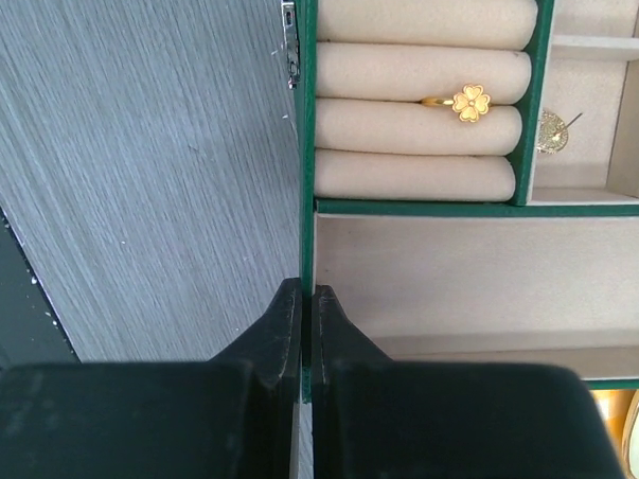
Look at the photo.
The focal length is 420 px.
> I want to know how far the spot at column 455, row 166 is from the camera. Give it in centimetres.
12.5
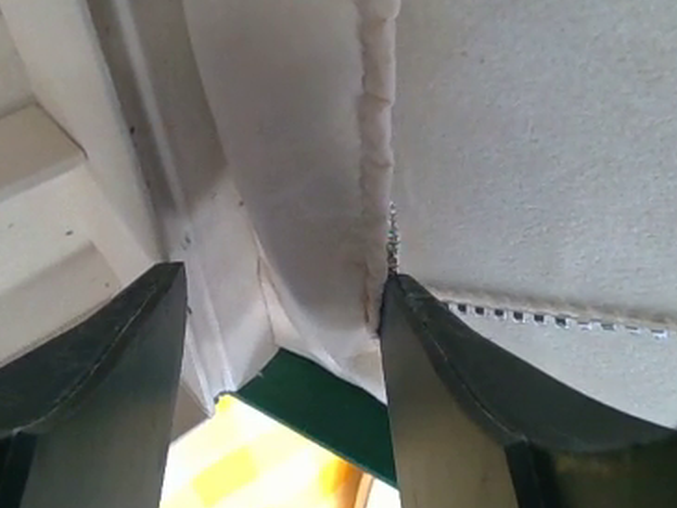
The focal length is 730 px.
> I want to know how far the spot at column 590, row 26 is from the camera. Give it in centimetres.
9.0
